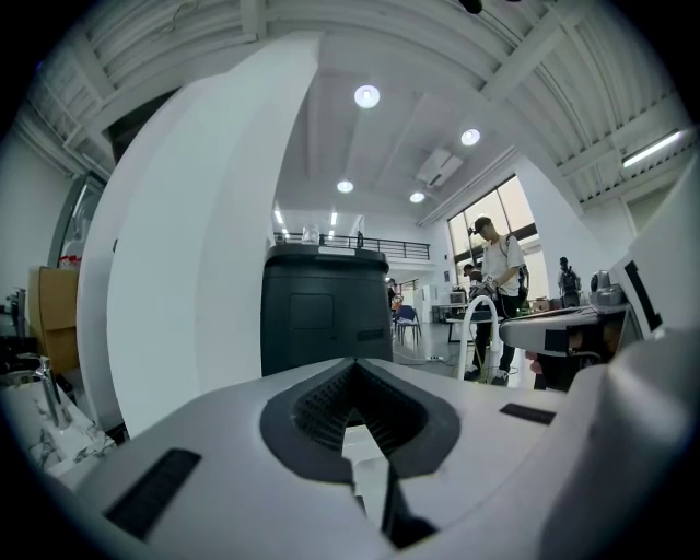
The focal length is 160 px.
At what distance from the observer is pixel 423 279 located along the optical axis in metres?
6.345

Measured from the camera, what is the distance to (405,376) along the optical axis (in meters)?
0.079

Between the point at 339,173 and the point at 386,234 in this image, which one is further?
the point at 386,234

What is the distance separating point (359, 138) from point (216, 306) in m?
5.373

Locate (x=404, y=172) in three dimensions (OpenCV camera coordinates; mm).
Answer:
(1758, -3519, 4825)

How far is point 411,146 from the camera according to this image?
388.6 cm

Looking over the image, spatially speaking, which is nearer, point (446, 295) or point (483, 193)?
point (446, 295)

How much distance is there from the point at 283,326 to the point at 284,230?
6007 millimetres

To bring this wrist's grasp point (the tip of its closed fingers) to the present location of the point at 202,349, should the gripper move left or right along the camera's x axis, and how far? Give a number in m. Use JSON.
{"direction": "left", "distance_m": 0.184}

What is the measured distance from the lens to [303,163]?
4.553m

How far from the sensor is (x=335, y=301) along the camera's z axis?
586 mm

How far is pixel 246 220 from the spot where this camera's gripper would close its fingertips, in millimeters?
305

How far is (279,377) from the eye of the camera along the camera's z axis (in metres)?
0.075

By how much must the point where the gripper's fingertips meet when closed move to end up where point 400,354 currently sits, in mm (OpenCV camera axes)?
(791, 1193, 2356)

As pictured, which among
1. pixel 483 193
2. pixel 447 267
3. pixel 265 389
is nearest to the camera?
pixel 265 389

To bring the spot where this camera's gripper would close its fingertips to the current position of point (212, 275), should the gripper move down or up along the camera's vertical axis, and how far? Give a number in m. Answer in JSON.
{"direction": "up", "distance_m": 0.057}

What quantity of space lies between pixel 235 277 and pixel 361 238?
6.150 meters

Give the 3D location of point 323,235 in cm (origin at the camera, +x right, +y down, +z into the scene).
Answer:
(-105.8, -159.3, 608.7)

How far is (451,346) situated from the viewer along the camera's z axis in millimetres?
2635

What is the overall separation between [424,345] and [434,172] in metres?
5.137

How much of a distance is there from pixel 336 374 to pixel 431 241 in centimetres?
735.2

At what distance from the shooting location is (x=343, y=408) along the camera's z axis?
9.1cm

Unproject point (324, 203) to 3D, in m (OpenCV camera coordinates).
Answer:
(-0.968, -2.658, 5.612)

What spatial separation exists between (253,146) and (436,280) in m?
6.808

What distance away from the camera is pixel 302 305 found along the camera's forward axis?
55.6 centimetres

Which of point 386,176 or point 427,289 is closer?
point 386,176

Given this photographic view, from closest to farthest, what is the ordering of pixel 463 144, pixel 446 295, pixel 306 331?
pixel 306 331 < pixel 446 295 < pixel 463 144
